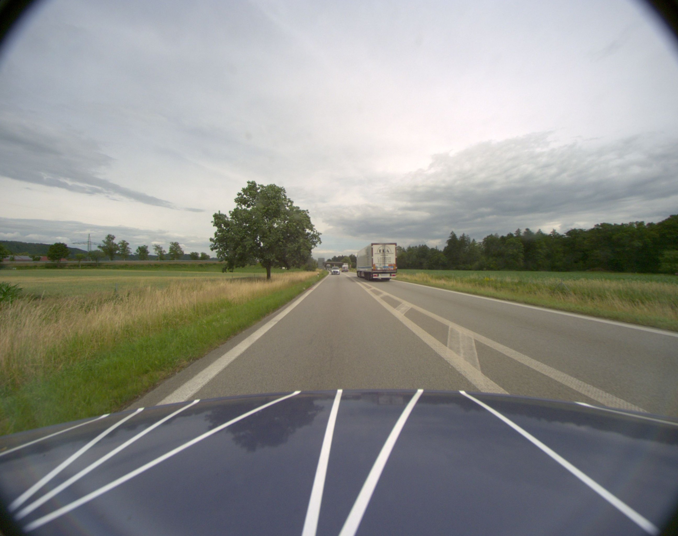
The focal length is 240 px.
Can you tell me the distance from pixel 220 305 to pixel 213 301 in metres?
0.53

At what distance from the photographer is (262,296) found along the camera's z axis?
14.7 meters

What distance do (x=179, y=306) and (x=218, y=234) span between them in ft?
71.6

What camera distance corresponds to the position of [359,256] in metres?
36.0

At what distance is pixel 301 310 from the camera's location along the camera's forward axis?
945cm

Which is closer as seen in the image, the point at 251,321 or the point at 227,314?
the point at 251,321

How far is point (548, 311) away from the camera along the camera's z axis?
326 inches

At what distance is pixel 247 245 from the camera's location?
23.7 metres

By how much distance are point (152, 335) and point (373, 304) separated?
7587 millimetres

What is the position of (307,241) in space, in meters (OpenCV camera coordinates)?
(-3.55, -3.16, 25.70)

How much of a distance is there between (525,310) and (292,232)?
68.9ft

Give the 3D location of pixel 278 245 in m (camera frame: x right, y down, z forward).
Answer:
(-6.87, -2.76, 26.65)

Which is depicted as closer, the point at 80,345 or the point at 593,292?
the point at 80,345

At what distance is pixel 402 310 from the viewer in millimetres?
8984

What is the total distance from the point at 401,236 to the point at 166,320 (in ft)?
63.2

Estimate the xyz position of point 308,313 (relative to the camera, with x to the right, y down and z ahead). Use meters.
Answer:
(-1.19, 1.60, 8.83)

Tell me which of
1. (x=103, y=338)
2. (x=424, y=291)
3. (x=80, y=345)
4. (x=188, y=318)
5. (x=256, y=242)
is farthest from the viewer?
(x=256, y=242)

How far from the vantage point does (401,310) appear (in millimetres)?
8996

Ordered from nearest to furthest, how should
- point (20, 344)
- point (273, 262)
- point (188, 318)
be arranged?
point (20, 344) → point (188, 318) → point (273, 262)

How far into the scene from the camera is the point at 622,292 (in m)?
12.0

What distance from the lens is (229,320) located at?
744 centimetres

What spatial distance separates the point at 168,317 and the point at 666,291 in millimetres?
20755

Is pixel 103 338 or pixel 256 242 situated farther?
pixel 256 242
